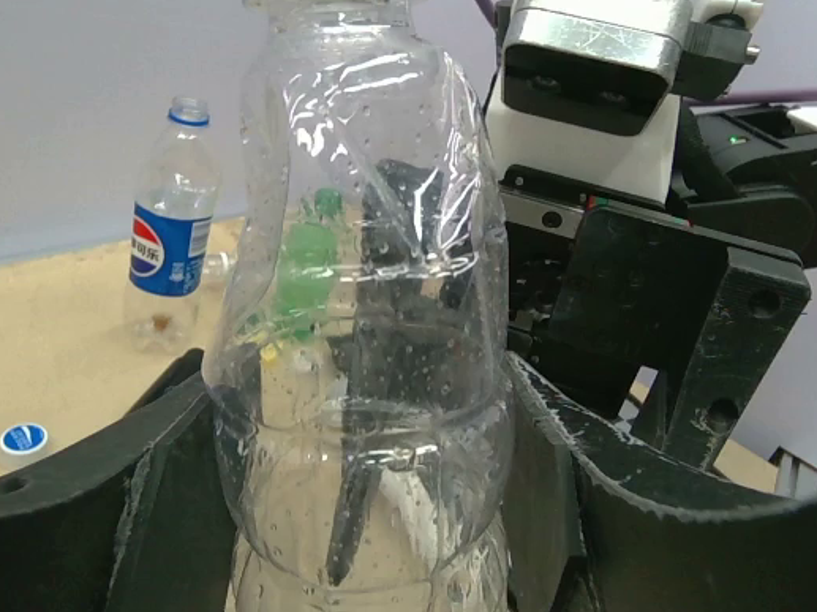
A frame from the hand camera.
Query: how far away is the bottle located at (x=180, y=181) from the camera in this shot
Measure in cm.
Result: Somewhere near 48.8 cm.
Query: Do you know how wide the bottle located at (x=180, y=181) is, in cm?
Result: Approximately 5.8 cm.
